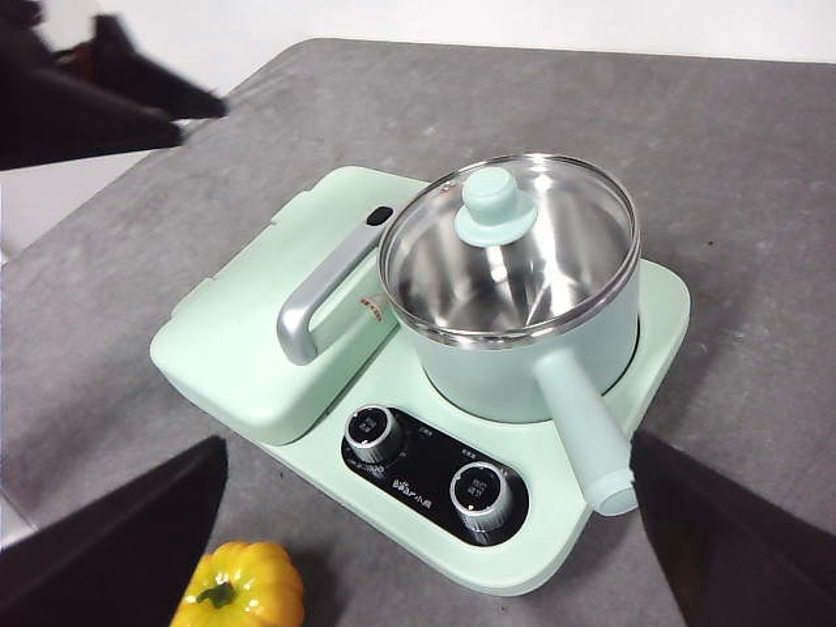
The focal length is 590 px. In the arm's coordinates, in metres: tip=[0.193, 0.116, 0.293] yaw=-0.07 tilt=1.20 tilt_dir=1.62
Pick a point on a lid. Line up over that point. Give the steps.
Lid: at (517, 244)
Spot straight below the gripper: below the image
Offset right in the image ≈ 0.020 m
Offset up in the image ≈ 0.208 m
Image right, in the arm's axes = (cos(yaw), sin(yaw)) = (cos(-0.07), sin(-0.07)) = (0.998, -0.070)
Image up, in the arm's axes = (-sin(yaw), cos(yaw)) = (0.070, 0.998)
Move = offset right · image right + offset up · image up = 0.020 · (0.998, -0.070) + 0.208 · (0.070, 0.998) = (0.035, 0.206) m
Target = tip + move = (0.193, 0.116) + (0.035, 0.206) = (0.228, 0.322) m
Length of the move = √(0.035² + 0.206²) = 0.209 m
Lined up before the move (within 0.02 m)? 0.209 ≥ 0.02, so no
